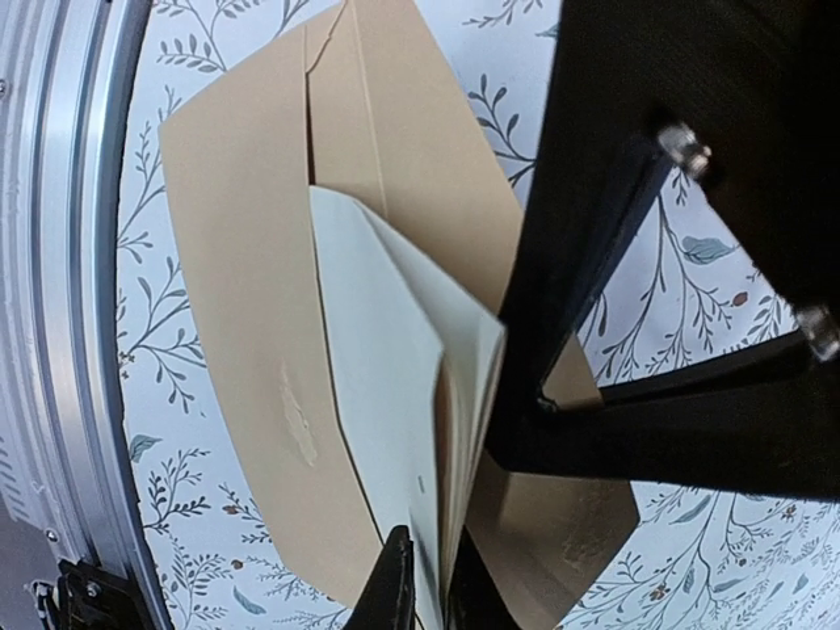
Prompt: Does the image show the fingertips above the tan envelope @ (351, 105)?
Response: No

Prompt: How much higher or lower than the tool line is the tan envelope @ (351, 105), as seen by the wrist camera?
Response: Up 0.089 meters

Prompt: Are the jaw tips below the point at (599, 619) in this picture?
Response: No

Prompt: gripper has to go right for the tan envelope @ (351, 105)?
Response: No

